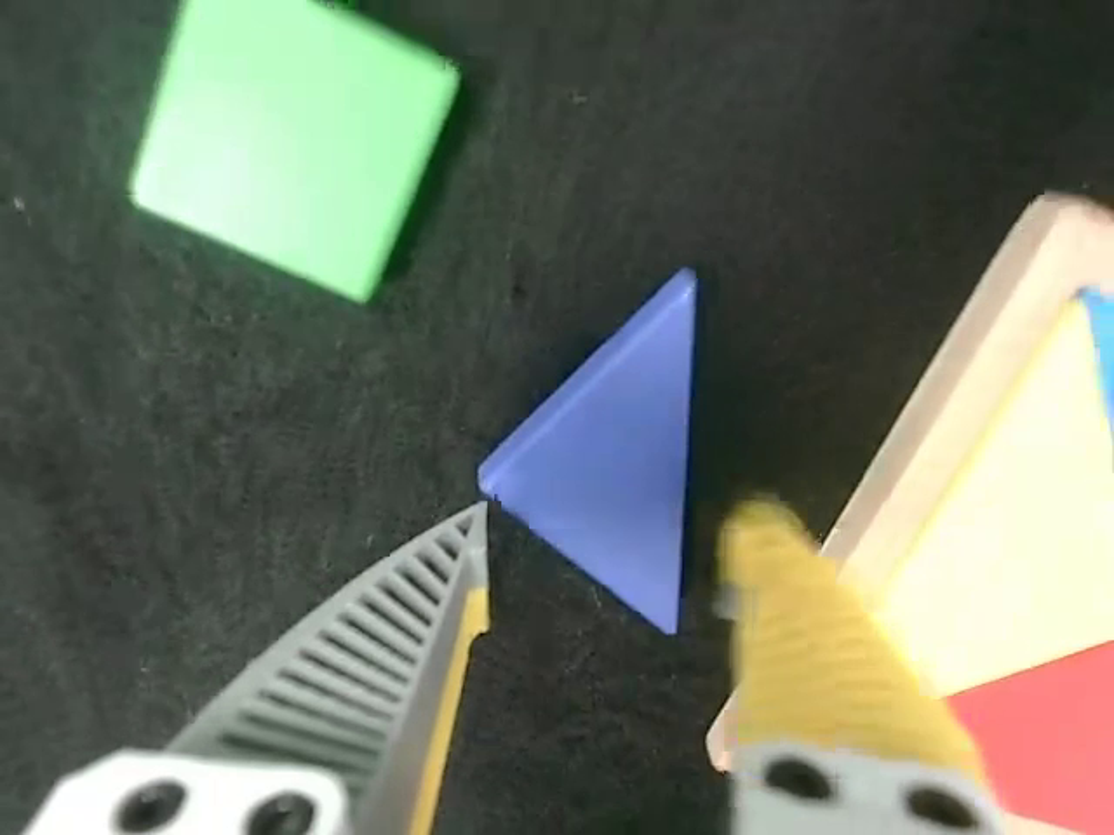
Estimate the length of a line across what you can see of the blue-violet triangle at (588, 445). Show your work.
True size ≈ 3.0 cm
Edges: (502, 441), (687, 451)
Size in pixels = sqrt((687 - 502)^2 + (451 - 441)^2) = 185 px
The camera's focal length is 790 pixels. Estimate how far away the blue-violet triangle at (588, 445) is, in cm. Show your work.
Distance = focal length * true size / size in pixels = 790 * 3.0 / 185 = 12.8 cm
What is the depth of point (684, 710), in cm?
15.3
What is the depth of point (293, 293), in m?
0.120
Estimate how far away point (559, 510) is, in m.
0.129
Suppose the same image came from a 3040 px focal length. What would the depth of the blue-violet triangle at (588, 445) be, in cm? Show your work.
Distance = focal length * true size / size in pixels = 3040 * 3.0 / 185 = 49.3 cm
